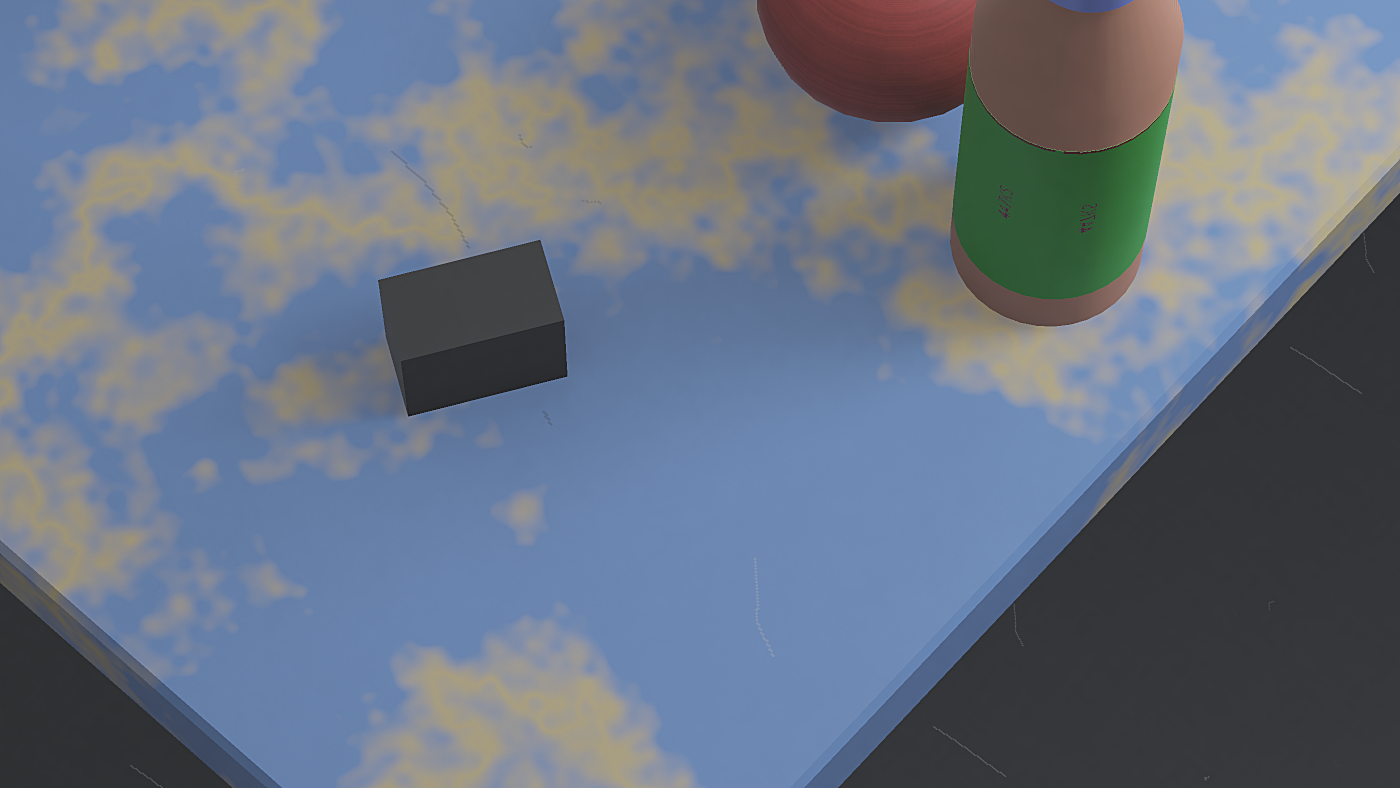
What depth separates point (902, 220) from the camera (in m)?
1.14

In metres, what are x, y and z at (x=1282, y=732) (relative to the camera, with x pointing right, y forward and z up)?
(0.260, 2.082, -0.151)

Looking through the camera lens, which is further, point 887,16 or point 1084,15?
point 887,16

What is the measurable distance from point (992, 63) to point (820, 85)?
0.09 metres

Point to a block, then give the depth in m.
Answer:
(474,327), 1.093 m

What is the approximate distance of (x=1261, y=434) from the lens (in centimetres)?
214.4

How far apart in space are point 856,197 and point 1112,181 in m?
0.10

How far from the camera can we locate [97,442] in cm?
111.4

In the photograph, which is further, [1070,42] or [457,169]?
[457,169]

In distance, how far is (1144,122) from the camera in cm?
104.5

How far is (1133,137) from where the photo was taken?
104.8cm

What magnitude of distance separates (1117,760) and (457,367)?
1.02 meters

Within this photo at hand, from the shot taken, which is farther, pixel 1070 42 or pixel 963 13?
pixel 963 13

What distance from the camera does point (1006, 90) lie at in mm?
1035

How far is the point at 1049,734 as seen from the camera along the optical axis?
2.08 m

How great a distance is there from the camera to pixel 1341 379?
2.16m

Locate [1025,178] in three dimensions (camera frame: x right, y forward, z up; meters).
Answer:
(0.074, 1.063, 0.049)
